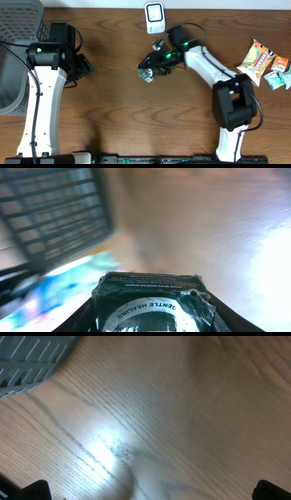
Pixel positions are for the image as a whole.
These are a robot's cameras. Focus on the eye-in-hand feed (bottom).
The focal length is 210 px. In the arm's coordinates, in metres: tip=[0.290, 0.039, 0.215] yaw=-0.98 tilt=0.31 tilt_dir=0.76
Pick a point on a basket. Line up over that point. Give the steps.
Basket: at (6, 340)
Spot straight below the gripper: (157, 418)
Offset right in the picture: about -0.117 m
Offset up in the picture: about 0.082 m
Picture right, in the arm's axes = (cos(yaw), sin(yaw)) = (cos(-0.98), sin(-0.98)) = (0.557, -0.830)
Picture up, in the arm's axes = (-sin(yaw), cos(yaw)) = (0.830, 0.557)
Move = offset right * picture right + offset up * picture up = -0.117 * (0.557, -0.830) + 0.082 * (0.830, 0.557) = (0.003, 0.143) m
New position = tip + move = (0.290, 0.039) + (0.003, 0.143) = (0.293, 0.182) m
Length of the move = sqrt(0.003^2 + 0.143^2) = 0.143 m
Lined up before moving (within 0.02 m)? 0.143 >= 0.02, so no
